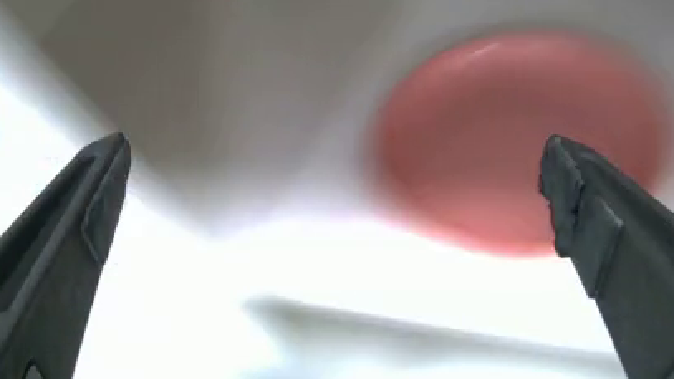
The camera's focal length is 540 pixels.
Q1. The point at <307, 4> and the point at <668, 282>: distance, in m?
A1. 0.425 m

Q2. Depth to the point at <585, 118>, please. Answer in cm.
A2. 31.8 cm

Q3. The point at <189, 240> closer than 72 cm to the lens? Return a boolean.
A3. true

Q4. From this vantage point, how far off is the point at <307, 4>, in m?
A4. 0.463 m

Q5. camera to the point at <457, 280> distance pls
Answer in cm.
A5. 29.9 cm

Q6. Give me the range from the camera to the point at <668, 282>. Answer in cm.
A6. 8.2 cm

